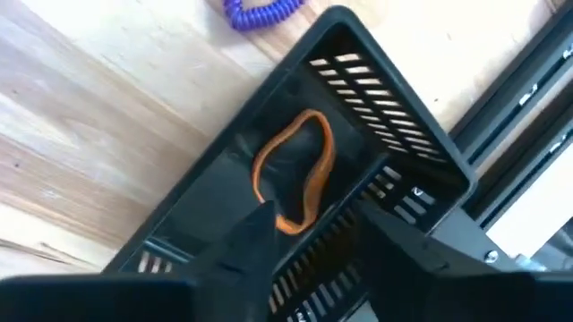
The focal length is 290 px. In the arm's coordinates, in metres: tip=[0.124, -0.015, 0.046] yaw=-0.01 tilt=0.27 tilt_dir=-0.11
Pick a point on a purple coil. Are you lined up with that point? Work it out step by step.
Purple coil: pixel (261, 17)
Where the gripper would land: (281, 152)
Gap right in the picture ≈ -0.009 m
Gap up in the picture ≈ 0.070 m
Picture right, in the arm's axes = (cos(yaw), sin(yaw)) = (cos(-0.01), sin(-0.01)) = (1.000, -0.010)
Picture up, in the arm's axes = (-sin(yaw), cos(yaw)) = (0.010, 1.000)
Move = gap right × picture right + gap up × picture up = -0.009 × (1.000, -0.010) + 0.070 × (0.010, 1.000) = (-0.008, 0.070) m
New position = tip + move = (0.124, -0.015) + (-0.008, 0.070) = (0.116, 0.055) m
Distance to move = √((-0.008)² + 0.070²) = 0.070 m
Lined up (within 0.02 m)? 0.070 ≥ 0.02, so no
